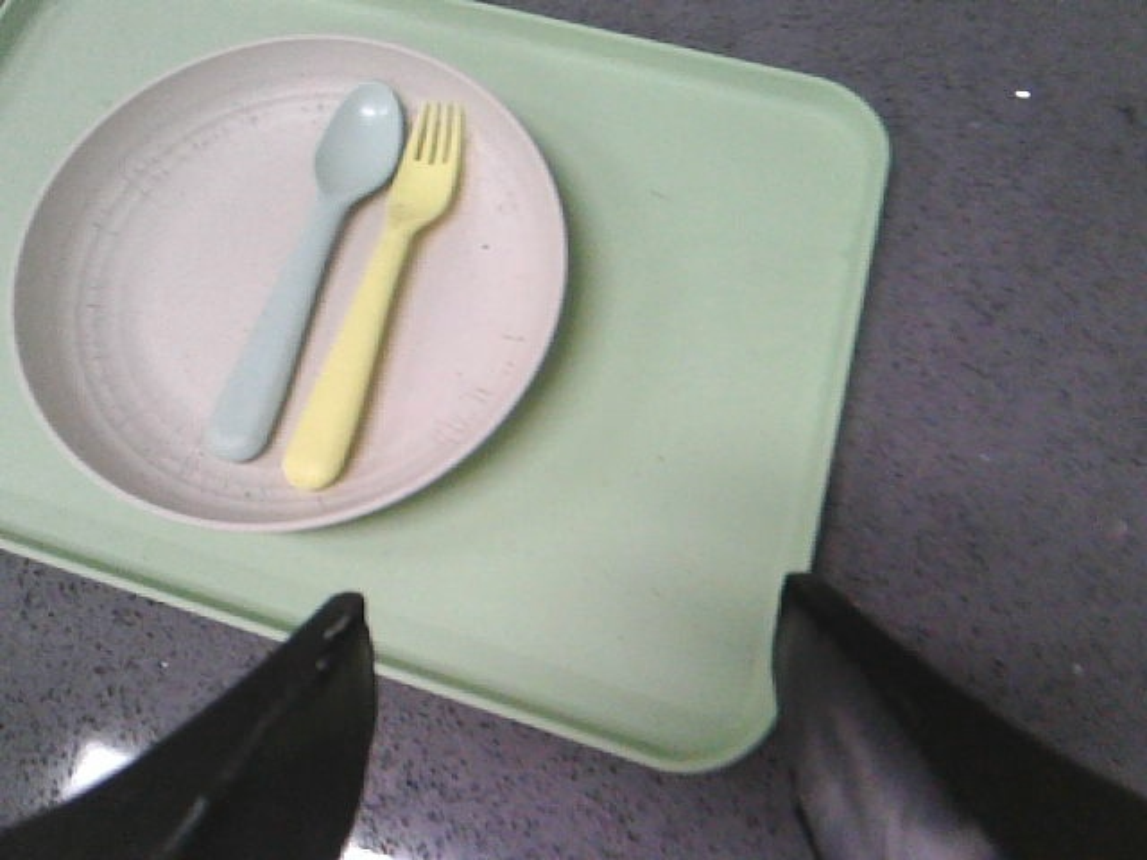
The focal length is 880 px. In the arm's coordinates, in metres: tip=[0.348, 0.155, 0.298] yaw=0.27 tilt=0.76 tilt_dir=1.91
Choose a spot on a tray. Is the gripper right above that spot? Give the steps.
Tray: at (579, 586)
Where the gripper would land: (630, 730)
Offset right in the picture ≈ -0.014 m
Offset up in the picture ≈ 0.045 m
Picture right, in the arm's axes = (cos(yaw), sin(yaw)) = (cos(0.27), sin(0.27)) = (0.964, 0.267)
Picture up, in the arm's axes = (-sin(yaw), cos(yaw)) = (-0.267, 0.964)
Move = offset right × picture right + offset up × picture up = -0.014 × (0.964, 0.267) + 0.045 × (-0.267, 0.964) = (-0.026, 0.040) m
New position = tip + move = (0.348, 0.155) + (-0.026, 0.040) = (0.322, 0.195) m
Length of the move = √((-0.026)² + 0.040²) = 0.048 m
Lined up (within 0.02 m)? 0.048 ≥ 0.02, so no
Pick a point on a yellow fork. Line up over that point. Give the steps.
Yellow fork: at (423, 187)
Where the gripper would land: (630, 730)
Offset right in the picture ≈ -0.071 m
Offset up in the picture ≈ 0.201 m
Picture right, in the arm's axes = (cos(yaw), sin(yaw)) = (cos(0.27), sin(0.27)) = (0.964, 0.267)
Picture up, in the arm's axes = (-sin(yaw), cos(yaw)) = (-0.267, 0.964)
Move = offset right × picture right + offset up × picture up = -0.071 × (0.964, 0.267) + 0.201 × (-0.267, 0.964) = (-0.122, 0.175) m
New position = tip + move = (0.348, 0.155) + (-0.122, 0.175) = (0.226, 0.330) m
Length of the move = √((-0.122)² + 0.175²) = 0.213 m
Lined up before the move (within 0.02 m)? 0.213 ≥ 0.02, so no
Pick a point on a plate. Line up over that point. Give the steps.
Plate: at (165, 228)
Where the gripper would land: (630, 730)
Offset right in the picture ≈ -0.173 m
Offset up in the picture ≈ 0.189 m
Picture right, in the arm's axes = (cos(yaw), sin(yaw)) = (cos(0.27), sin(0.27)) = (0.964, 0.267)
Picture up, in the arm's axes = (-sin(yaw), cos(yaw)) = (-0.267, 0.964)
Move = offset right × picture right + offset up × picture up = -0.173 × (0.964, 0.267) + 0.189 × (-0.267, 0.964) = (-0.217, 0.136) m
New position = tip + move = (0.348, 0.155) + (-0.217, 0.136) = (0.131, 0.291) m
Length of the move = √((-0.217)² + 0.136²) = 0.256 m
Lined up before the move (within 0.02 m)? 0.256 ≥ 0.02, so no
